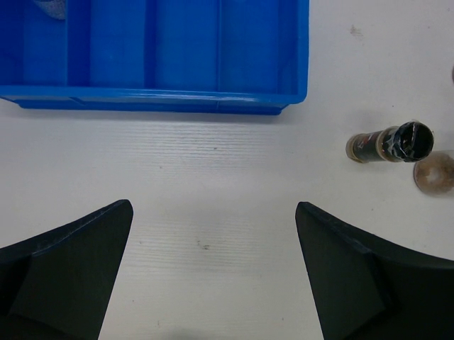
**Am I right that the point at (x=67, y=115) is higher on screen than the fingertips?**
Yes

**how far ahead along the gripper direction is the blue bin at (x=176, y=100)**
16.6 cm

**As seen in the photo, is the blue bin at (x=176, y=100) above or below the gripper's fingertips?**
Above

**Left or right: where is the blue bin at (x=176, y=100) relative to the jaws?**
Left

